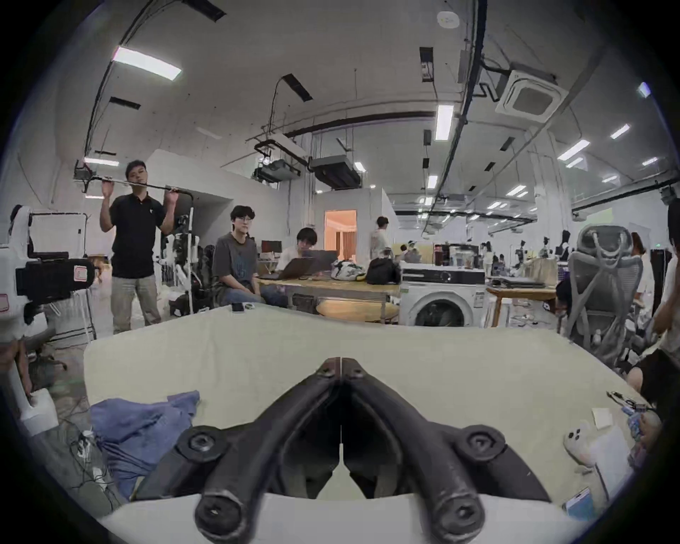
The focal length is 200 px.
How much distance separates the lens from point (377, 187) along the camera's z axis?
6.098m

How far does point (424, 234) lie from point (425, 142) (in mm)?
3532

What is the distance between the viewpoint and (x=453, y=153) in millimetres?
4068

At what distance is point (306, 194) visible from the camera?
6.219 m

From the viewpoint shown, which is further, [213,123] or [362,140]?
[362,140]

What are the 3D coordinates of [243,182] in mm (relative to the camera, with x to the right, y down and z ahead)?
(-2652, -2460, 4791)

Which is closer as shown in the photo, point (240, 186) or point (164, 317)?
point (164, 317)

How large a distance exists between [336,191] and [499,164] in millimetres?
6918

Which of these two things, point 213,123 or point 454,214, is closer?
point 213,123

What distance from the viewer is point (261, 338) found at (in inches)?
30.54

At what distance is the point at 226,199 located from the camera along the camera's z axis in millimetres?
4475

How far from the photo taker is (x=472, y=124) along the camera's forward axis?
4193mm

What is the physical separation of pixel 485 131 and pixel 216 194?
815.2cm

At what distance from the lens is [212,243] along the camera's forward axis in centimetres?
473.4

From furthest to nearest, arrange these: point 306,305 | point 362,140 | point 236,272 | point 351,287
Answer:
1. point 362,140
2. point 306,305
3. point 236,272
4. point 351,287

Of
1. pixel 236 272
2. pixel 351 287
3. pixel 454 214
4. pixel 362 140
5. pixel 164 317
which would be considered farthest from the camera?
pixel 454 214

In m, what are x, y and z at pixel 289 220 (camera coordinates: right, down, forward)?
(-1.644, -1.681, 6.258)

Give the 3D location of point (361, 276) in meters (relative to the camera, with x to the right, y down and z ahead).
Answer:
(0.155, 0.026, 1.422)

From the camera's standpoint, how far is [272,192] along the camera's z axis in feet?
19.021

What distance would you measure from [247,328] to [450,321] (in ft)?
4.091

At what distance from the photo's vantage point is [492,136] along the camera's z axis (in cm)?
440.6

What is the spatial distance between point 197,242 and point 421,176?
8212mm

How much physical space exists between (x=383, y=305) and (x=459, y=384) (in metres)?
0.923
